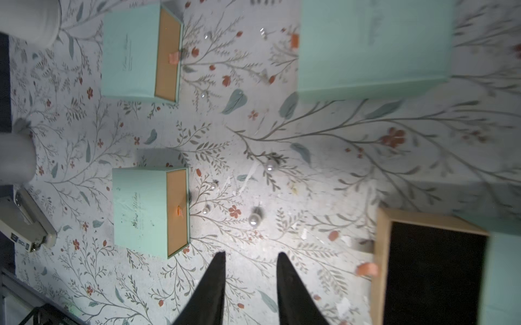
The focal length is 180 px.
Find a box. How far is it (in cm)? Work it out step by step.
Position in the image: (151, 204)
Edges: (150, 167), (152, 255)
Size in the image = √((152 - 150)² + (255 - 167)²) = 88 px
Actual size ≈ 9.3 cm
Distance from the camera = focal length · actual size / size in the image = 180 · 9.3 / 88 = 19.0 cm
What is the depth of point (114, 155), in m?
0.28
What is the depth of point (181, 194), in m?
0.22
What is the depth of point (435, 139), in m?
0.14
